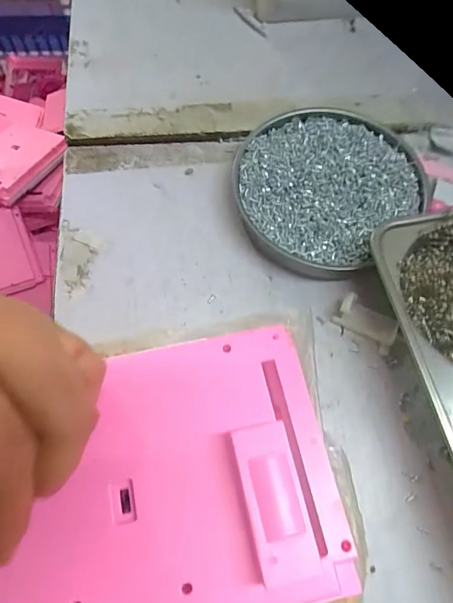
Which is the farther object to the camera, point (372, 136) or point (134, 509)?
point (372, 136)

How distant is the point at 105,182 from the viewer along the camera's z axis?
0.33m

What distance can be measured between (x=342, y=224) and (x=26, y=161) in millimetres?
569

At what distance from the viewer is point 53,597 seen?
171 millimetres

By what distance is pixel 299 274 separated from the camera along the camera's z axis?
11.55 inches

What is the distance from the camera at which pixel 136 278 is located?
0.955 feet

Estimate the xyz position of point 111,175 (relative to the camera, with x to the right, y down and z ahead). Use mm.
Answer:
(-89, -97, 328)

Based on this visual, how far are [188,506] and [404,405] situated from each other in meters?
0.15

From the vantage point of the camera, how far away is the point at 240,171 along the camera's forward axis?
30.7 centimetres

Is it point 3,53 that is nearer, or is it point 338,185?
point 338,185

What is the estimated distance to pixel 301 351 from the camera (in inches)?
9.49

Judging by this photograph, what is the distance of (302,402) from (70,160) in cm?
25.1

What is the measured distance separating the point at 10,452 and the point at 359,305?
0.737 feet

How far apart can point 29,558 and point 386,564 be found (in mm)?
183

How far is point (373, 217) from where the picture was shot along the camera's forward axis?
0.978ft

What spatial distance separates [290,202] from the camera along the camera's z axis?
0.31 m

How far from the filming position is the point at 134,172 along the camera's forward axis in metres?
0.33

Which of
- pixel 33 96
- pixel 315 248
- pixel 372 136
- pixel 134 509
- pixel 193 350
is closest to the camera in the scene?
pixel 134 509

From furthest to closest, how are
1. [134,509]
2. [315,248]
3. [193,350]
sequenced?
[315,248], [193,350], [134,509]

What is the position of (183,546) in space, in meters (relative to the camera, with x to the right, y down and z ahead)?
(-0.018, 0.104, 0.181)

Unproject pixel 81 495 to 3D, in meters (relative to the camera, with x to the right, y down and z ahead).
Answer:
(-0.064, 0.085, 0.187)

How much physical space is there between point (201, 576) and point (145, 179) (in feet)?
0.86

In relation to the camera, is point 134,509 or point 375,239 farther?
point 375,239
